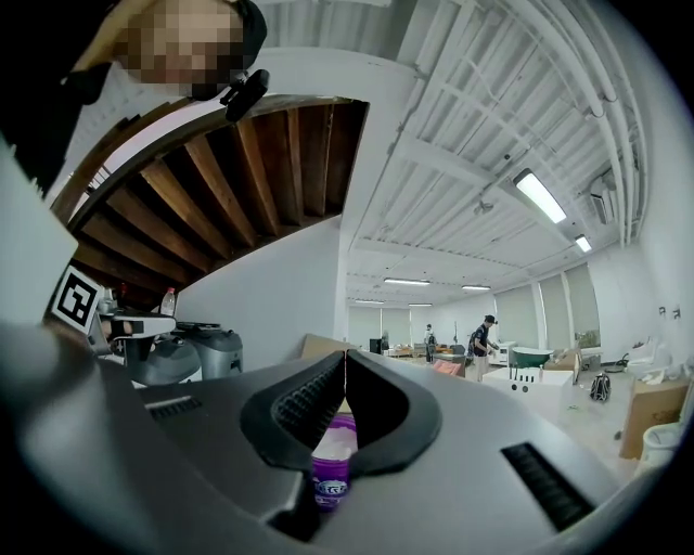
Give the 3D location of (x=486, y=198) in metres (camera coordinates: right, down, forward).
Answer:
(1.340, -0.702, 1.226)

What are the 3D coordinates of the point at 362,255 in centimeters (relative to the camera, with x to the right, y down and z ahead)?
(29.0, -31.2, 312.1)

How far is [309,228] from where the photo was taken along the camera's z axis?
1802 millimetres

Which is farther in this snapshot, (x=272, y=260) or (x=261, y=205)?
(x=272, y=260)

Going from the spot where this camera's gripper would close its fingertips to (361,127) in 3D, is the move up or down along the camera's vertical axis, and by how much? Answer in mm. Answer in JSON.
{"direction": "up", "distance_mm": 1077}

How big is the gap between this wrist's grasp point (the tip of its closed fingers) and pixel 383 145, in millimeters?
1268

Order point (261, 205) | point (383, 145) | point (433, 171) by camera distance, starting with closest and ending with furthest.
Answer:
point (383, 145)
point (261, 205)
point (433, 171)

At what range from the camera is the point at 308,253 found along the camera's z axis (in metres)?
1.727

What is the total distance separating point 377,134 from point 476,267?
12.224 feet

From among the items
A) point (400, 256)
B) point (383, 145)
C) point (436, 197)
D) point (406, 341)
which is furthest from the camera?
point (406, 341)

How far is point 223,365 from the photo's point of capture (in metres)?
0.856

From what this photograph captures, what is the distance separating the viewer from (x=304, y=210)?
5.554 feet

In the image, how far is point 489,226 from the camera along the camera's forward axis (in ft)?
6.403

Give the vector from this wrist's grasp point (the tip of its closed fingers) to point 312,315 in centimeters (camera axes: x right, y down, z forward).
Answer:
(-33.8, 38.9, 146.5)

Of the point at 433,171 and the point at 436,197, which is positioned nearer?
the point at 433,171

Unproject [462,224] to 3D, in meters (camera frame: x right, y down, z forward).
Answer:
(1.657, -0.672, 2.037)

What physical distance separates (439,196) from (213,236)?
231.0cm

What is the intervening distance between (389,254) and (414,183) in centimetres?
135.2

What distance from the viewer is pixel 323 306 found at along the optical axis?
163.1 centimetres

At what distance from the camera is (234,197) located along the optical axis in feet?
3.397

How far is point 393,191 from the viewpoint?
1636 millimetres

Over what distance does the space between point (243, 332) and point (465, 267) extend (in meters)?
4.257

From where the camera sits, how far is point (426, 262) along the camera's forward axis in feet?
10.722

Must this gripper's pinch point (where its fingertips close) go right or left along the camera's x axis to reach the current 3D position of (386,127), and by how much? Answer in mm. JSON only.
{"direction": "right", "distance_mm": 250}

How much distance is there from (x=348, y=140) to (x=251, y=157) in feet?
2.394

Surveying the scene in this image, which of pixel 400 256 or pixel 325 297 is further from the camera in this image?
pixel 400 256

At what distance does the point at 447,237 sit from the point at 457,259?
867 millimetres
